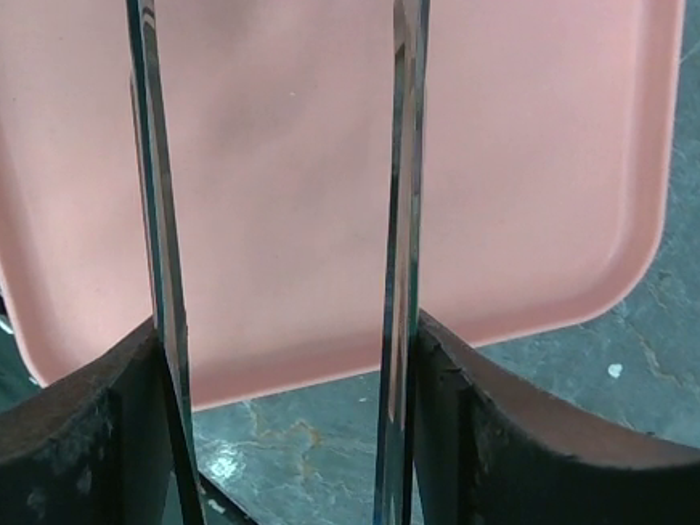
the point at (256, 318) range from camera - 21.1 cm
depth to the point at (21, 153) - 17.2 cm
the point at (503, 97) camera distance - 21.0 cm
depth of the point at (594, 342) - 26.3 cm
